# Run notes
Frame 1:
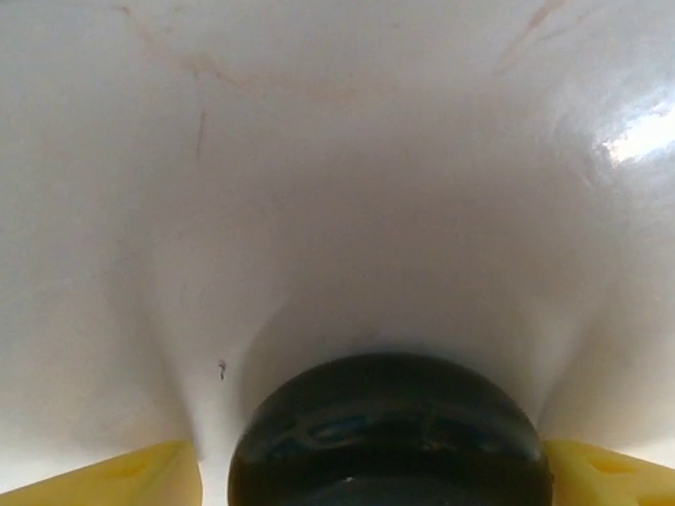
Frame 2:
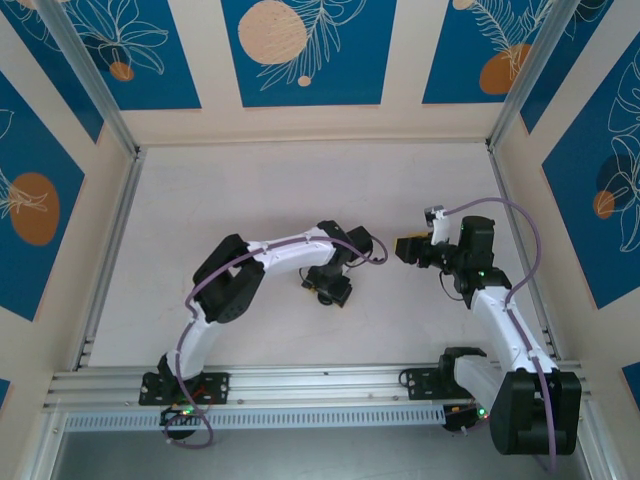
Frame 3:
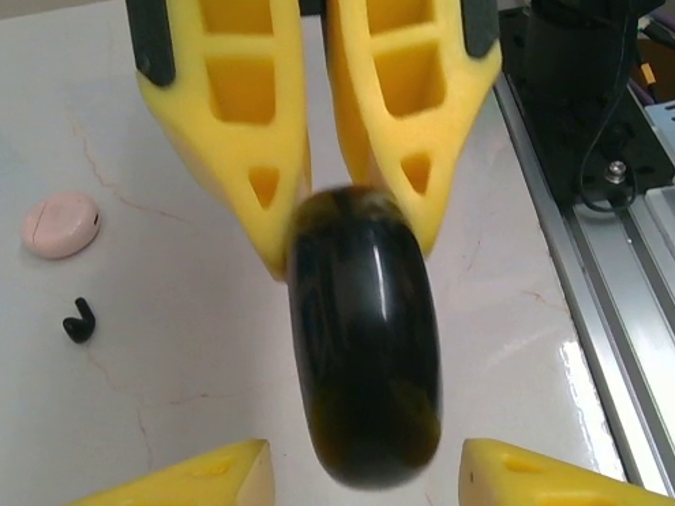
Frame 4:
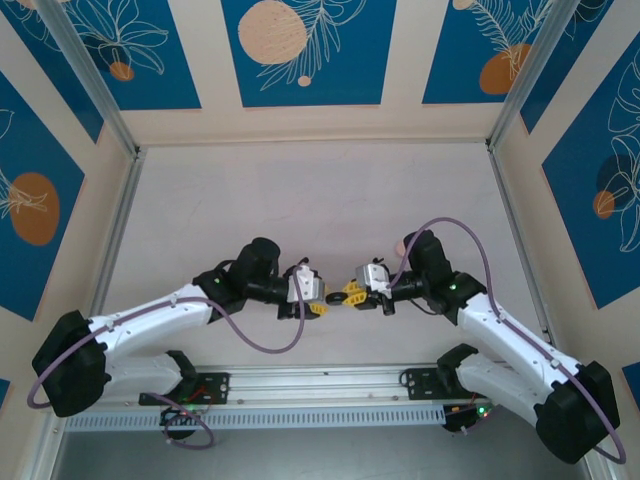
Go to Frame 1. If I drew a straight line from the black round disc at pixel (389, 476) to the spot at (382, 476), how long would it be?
1 millimetre
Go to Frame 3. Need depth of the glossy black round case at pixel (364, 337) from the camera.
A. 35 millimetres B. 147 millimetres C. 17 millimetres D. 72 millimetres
D
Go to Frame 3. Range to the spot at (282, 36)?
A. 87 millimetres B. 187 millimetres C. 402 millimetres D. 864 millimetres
A
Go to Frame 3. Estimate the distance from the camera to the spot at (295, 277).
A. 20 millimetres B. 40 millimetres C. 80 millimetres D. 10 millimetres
C
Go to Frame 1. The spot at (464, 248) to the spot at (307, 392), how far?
30 millimetres
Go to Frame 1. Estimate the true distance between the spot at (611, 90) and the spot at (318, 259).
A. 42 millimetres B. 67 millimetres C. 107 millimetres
A
